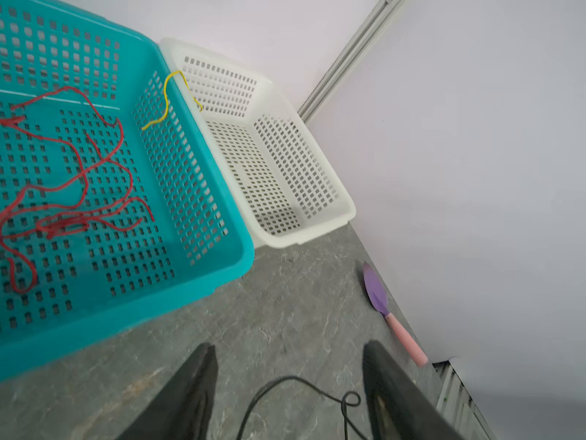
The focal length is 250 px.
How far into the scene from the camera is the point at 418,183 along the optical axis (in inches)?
23.34

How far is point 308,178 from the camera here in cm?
51.2

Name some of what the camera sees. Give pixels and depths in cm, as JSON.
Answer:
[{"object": "teal basket", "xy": [195, 213], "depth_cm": 30.4}]

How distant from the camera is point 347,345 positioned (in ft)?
1.41

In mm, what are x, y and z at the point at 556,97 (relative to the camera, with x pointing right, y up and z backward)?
(460, 200, -446)

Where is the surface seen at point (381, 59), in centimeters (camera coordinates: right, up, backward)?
(21.6, 37.0, -61.3)

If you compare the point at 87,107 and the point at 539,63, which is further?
the point at 539,63

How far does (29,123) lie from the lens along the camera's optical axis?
0.934ft

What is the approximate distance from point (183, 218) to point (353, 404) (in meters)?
0.35

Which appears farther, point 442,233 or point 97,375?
point 442,233

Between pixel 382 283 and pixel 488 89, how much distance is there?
438 millimetres

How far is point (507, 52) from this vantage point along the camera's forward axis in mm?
476

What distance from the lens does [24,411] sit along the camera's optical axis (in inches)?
7.36

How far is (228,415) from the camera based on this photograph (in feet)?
0.89

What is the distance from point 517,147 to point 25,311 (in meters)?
0.74

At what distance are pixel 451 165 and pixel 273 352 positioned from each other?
0.51 meters

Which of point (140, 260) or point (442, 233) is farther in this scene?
point (442, 233)

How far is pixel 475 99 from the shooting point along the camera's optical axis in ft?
1.68
